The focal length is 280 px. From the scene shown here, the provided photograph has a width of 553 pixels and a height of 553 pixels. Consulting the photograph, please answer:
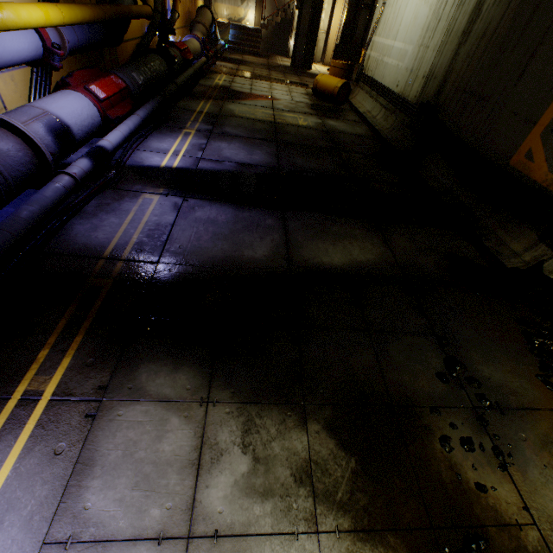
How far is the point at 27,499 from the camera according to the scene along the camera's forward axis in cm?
158

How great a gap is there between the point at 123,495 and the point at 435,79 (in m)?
9.10

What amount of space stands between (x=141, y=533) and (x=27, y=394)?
1248 mm

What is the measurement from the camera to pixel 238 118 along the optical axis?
24.1ft

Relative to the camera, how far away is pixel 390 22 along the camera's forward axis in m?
9.20

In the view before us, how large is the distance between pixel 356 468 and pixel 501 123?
19.4 feet

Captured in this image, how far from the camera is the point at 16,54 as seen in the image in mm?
3688

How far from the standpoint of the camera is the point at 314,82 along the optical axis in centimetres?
1023

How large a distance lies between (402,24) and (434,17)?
1957 millimetres

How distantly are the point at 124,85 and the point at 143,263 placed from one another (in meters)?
4.84

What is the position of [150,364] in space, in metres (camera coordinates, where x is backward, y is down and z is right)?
(-2.25, 0.71, -1.02)

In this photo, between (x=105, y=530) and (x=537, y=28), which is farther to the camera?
(x=537, y=28)

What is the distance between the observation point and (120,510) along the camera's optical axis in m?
1.60

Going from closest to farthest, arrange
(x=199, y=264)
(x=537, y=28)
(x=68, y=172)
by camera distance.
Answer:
1. (x=199, y=264)
2. (x=68, y=172)
3. (x=537, y=28)

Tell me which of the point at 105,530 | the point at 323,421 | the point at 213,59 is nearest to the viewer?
the point at 105,530

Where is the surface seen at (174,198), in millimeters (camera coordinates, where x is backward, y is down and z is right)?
(-4094, -1158, -1503)

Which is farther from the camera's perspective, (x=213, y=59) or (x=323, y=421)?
(x=213, y=59)

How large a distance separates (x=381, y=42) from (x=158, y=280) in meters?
11.8

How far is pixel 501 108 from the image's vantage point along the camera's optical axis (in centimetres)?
479

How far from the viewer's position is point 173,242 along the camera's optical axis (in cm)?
337

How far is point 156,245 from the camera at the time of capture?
10.8ft

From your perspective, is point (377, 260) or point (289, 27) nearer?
point (377, 260)

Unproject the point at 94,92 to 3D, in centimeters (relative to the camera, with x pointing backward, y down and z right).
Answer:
(-474, -315, -312)
